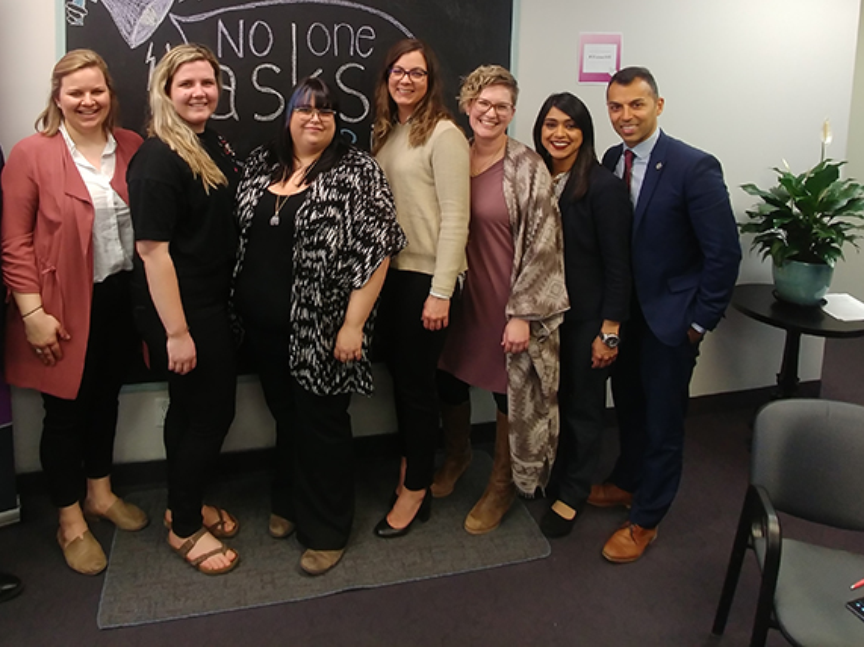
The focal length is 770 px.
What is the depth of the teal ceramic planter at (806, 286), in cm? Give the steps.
Endpoints: (772, 276), (832, 276)
Physical size ≈ 25.2 cm
Size in the image = 832 − 772 = 60 px
Depth = focal length × physical size / size in the image = 770 × 25.2 / 60 = 323.4 cm
